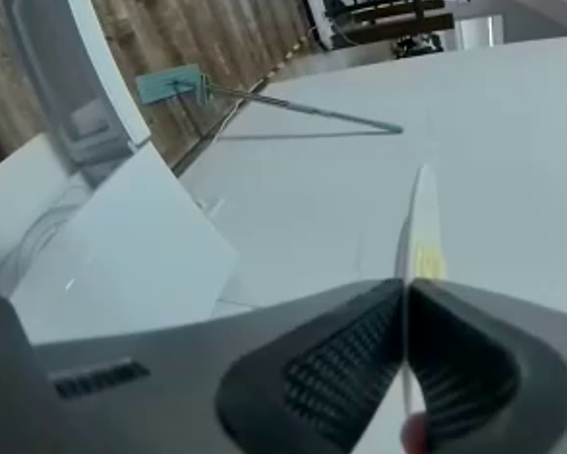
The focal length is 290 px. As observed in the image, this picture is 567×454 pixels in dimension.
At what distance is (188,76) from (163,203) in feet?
3.373

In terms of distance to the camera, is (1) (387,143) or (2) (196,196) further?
(2) (196,196)

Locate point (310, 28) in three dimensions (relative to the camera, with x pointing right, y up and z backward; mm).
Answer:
(116, 1687, -2197)

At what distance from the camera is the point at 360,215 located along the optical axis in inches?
25.61

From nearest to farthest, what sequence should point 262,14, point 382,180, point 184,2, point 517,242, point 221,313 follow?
point 517,242 < point 221,313 < point 382,180 < point 184,2 < point 262,14

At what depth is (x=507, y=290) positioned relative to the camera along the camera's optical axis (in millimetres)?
385

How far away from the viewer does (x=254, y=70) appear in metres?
1.677

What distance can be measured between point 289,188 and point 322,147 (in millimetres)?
187

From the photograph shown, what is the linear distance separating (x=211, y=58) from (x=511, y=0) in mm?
3370

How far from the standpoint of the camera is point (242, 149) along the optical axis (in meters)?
1.141

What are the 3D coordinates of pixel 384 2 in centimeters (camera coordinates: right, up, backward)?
(74.2, 195.2, -197.2)

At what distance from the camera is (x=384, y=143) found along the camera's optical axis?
2.601 feet

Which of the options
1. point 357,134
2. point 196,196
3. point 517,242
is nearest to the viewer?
point 517,242

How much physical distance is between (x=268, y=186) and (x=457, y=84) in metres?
0.776

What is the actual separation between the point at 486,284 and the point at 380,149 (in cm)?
49.7

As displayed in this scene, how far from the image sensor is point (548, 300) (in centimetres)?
33.7

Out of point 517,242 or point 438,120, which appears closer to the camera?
point 517,242

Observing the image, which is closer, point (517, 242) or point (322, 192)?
point (517, 242)

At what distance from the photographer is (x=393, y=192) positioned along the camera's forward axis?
2.129 feet

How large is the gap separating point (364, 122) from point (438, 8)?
9.234 feet

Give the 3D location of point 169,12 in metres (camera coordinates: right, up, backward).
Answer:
(-0.586, 0.873, -1.139)

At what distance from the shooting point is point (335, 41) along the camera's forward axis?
7.612ft

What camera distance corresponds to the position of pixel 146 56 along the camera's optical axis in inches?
43.55
